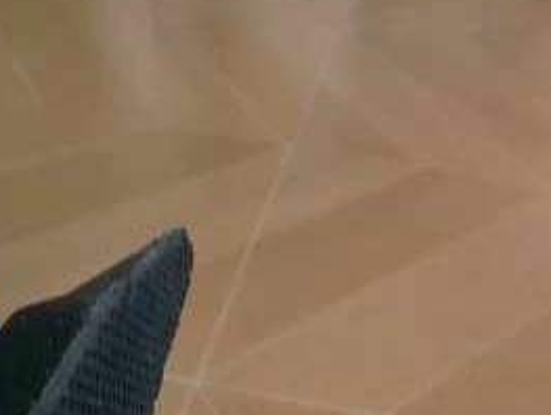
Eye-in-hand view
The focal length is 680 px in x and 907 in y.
Pixel (451, 105) and pixel (72, 246): which is further from the camera?
(1) pixel (72, 246)
(2) pixel (451, 105)
Answer:
2
Tell me: pixel (390, 279) or pixel (271, 68), which is nearer the camera?
(1) pixel (271, 68)
(2) pixel (390, 279)
Answer:
2
what's the real distance pixel (390, 279) to pixel (72, 246)
(1) 386mm
(2) 593mm
(3) 911mm
Answer:
1
Determine whether pixel (470, 237) is positioned at a distance of less than 2000mm from the camera.
(1) Yes
(2) No
Answer:
1
